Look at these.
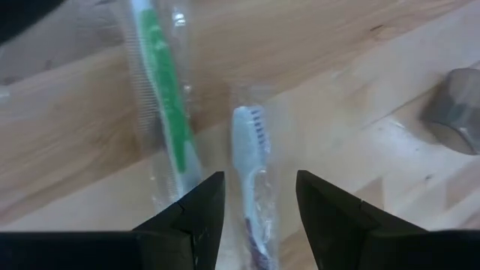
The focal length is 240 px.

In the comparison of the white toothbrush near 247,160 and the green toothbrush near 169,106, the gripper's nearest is the white toothbrush.
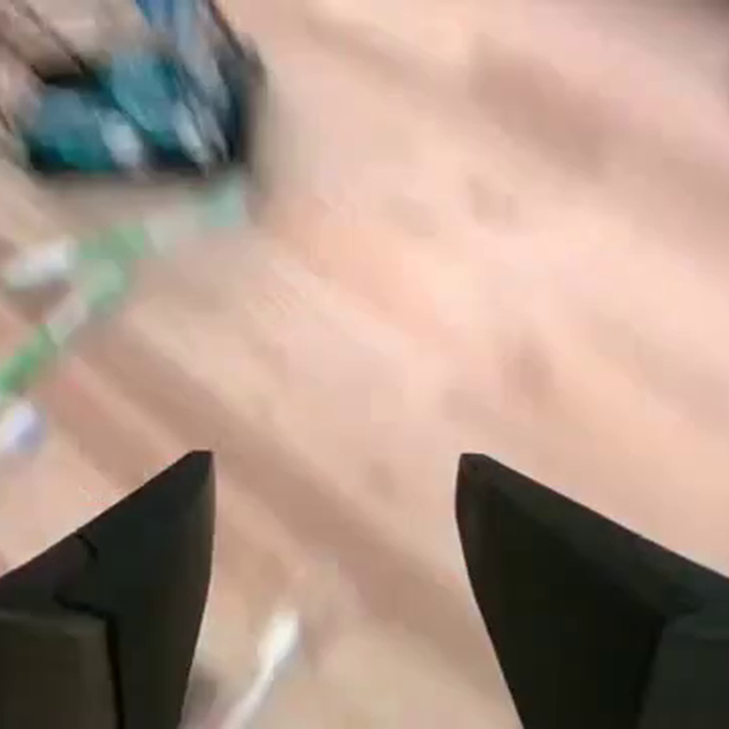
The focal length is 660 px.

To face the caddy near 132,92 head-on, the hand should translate 9.7 centimetres left and 7.2 centimetres up.
